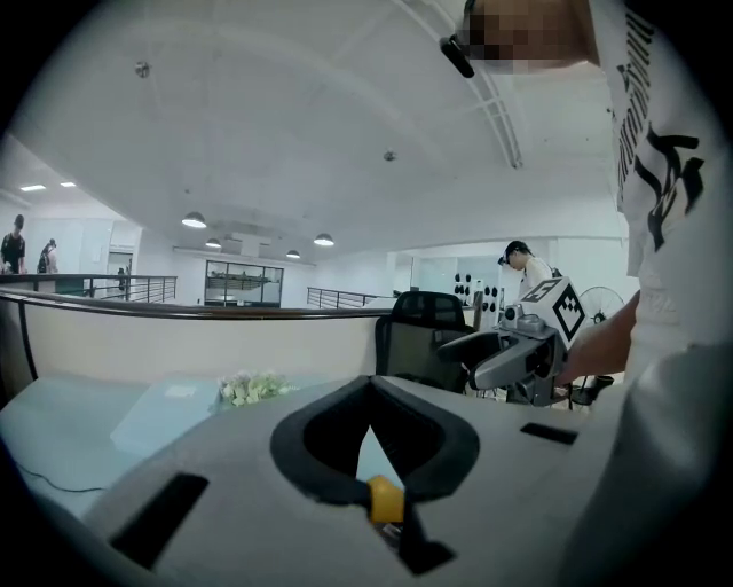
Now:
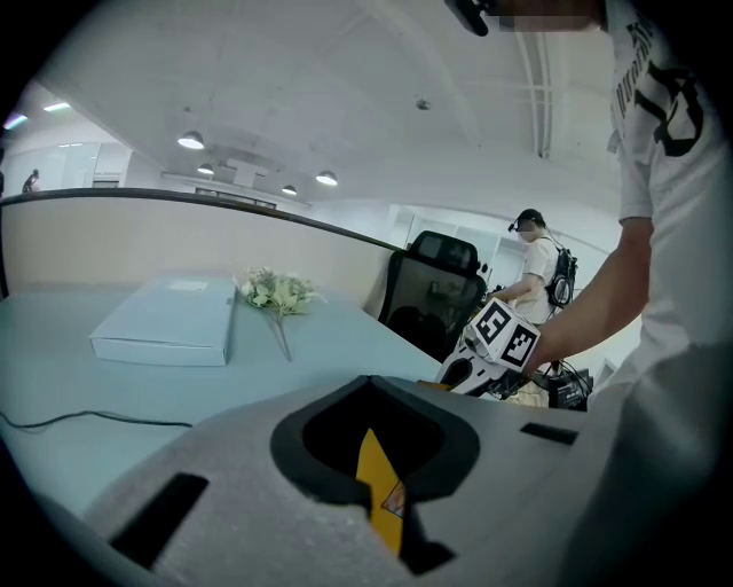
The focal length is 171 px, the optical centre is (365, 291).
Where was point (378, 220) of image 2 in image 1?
[378, 270]
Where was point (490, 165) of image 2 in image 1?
[470, 192]
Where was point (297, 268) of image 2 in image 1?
[276, 364]
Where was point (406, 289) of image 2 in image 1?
[399, 354]
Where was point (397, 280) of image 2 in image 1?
[390, 346]
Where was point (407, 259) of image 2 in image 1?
[394, 323]
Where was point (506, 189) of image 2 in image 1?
[491, 210]
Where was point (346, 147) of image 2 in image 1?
[335, 208]
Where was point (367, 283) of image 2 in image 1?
[356, 356]
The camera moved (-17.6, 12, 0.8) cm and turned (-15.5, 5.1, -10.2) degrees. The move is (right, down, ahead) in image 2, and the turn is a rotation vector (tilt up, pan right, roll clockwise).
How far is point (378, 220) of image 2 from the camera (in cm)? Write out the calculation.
In image 1: (378, 270)
Lens distortion: small
With the camera's turn undone = (378, 270) rotated by (15.5, -5.1, 10.2) degrees = (371, 222)
Shift in x = 371 - 378 = -7 px, too small to triangulate
Depth ≈ 449.3 cm
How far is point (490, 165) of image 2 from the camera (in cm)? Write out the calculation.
In image 1: (470, 192)
Lens distortion: too large to triangulate
Depth ≈ 226.9 cm
